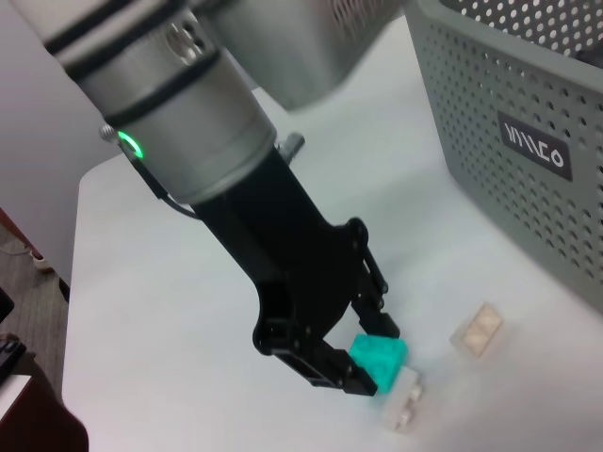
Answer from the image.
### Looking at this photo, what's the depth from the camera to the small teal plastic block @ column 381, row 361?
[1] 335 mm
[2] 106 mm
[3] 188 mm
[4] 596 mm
1

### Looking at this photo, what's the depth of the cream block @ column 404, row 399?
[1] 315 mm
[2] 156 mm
1

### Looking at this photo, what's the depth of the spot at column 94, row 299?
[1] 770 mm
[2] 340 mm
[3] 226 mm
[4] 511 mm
4

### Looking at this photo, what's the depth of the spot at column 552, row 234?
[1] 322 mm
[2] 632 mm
1

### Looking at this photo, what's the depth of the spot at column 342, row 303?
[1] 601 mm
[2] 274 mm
2

